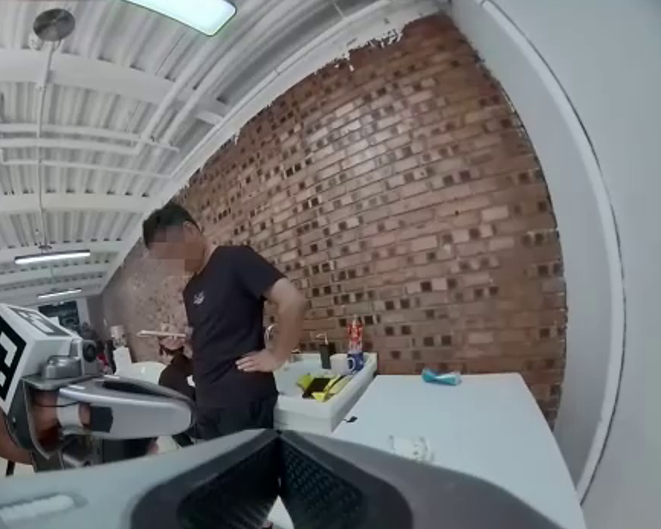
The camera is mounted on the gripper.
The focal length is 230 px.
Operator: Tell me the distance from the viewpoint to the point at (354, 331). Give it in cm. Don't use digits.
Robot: One hundred four centimetres
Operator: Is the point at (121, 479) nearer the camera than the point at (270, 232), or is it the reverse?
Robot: The point at (121, 479)
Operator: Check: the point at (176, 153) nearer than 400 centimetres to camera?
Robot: Yep
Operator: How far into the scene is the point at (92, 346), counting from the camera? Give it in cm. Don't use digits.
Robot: Thirteen centimetres
